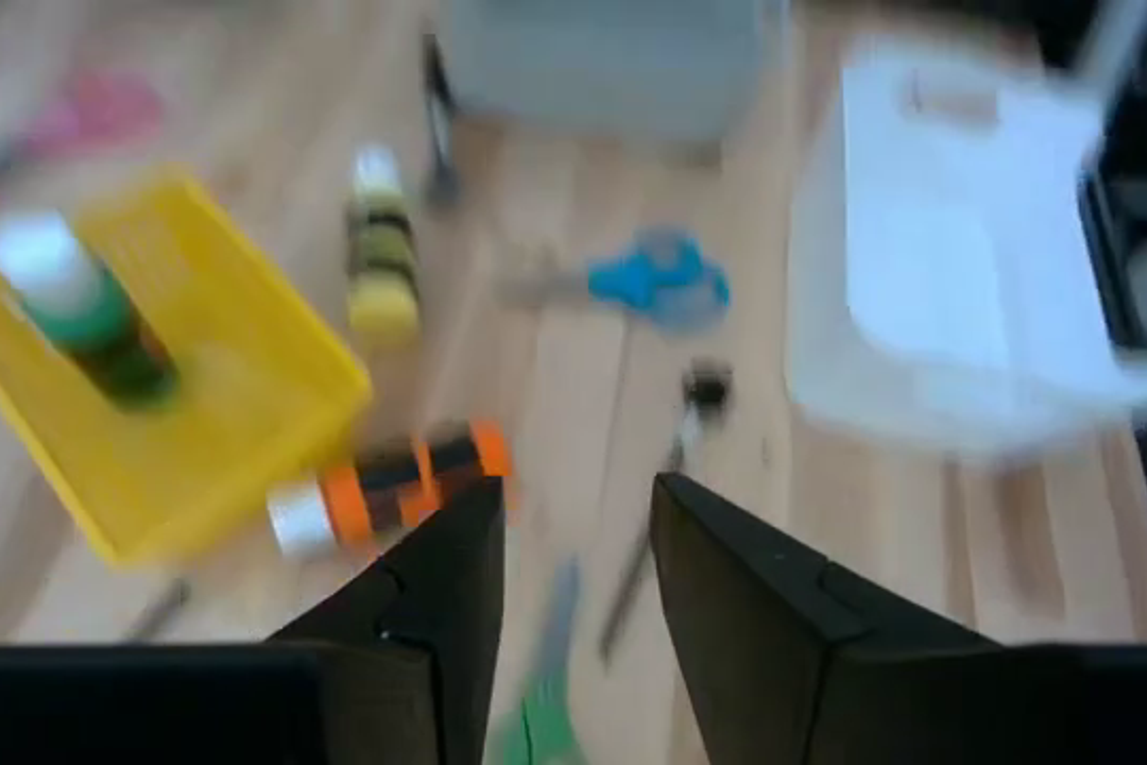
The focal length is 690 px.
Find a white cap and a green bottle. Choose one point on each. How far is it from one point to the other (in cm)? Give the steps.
White cap: at (49, 268), depth ≈ 23.3 cm
Green bottle: at (83, 315), depth ≈ 25.3 cm
Offset in the image plane ≈ 1.4 cm
Depth offset = 25.3 − 23.3 = 2.0 cm
Straight-line distance = √(offset in the image plane² + depth offset²) = √(1.4² + 2.0²) = 2.4 cm
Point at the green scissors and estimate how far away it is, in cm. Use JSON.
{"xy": [536, 729], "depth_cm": 26.9}
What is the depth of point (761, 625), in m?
0.069
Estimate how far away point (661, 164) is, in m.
0.423
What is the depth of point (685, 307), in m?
0.373
